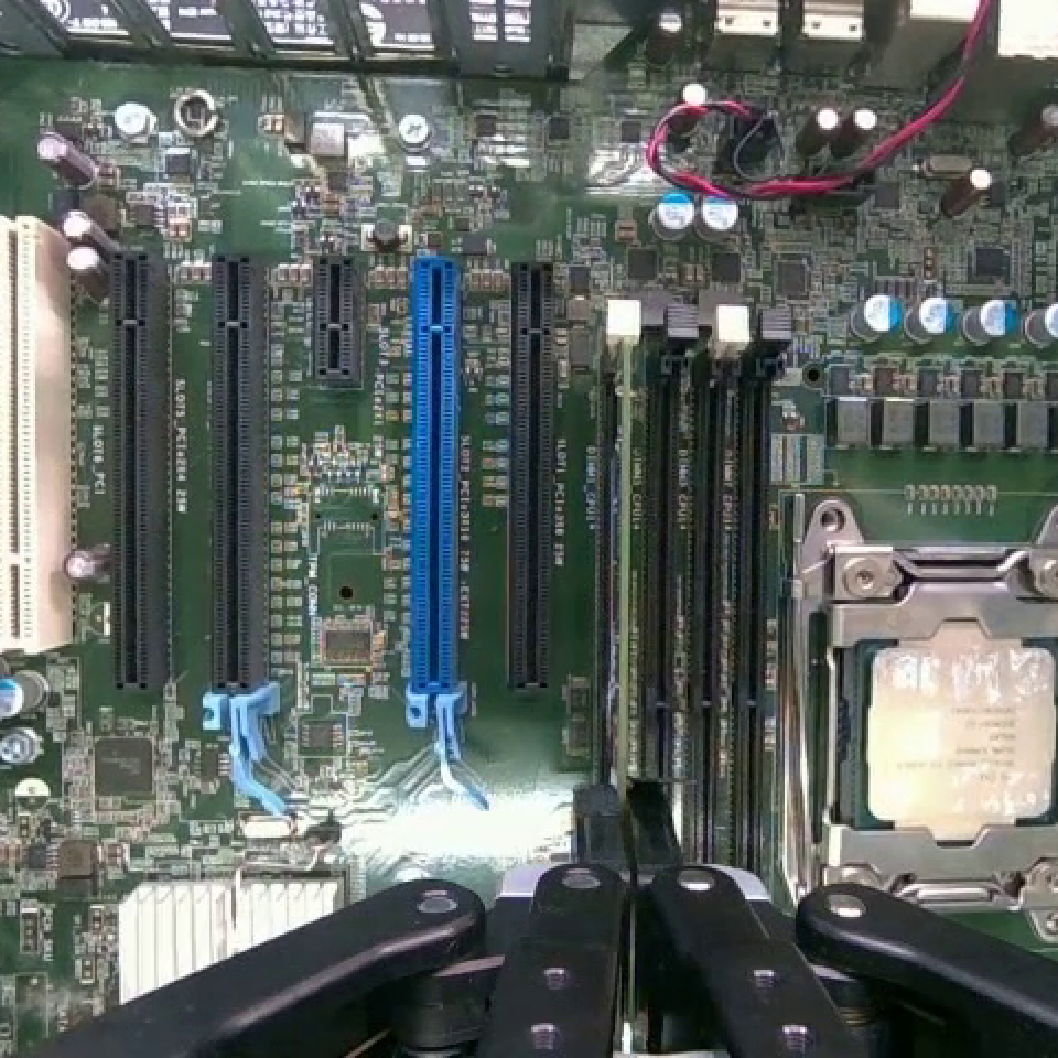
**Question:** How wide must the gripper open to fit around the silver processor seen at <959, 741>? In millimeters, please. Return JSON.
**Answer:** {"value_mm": 44}

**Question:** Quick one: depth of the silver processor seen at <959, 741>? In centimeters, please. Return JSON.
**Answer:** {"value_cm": 19.2}

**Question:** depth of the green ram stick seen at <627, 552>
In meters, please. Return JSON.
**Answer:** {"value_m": 0.185}

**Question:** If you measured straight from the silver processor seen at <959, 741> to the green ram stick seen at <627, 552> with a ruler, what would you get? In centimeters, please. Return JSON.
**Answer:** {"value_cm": 8.6}

